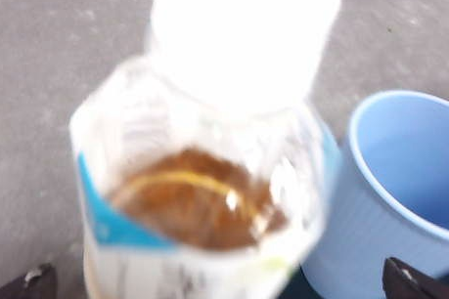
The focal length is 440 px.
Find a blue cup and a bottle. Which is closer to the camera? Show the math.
Blue cup: pixel (430, 194), depth ~ 24.2 cm
Bottle: pixel (198, 142), depth ~ 9.2 cm
Depths: 9.2 < 24.2
Closer: bottle
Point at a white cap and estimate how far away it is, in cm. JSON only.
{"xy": [247, 0], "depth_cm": 8.2}
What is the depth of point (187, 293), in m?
0.097
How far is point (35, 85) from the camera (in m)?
0.332
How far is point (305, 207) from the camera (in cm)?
9.7
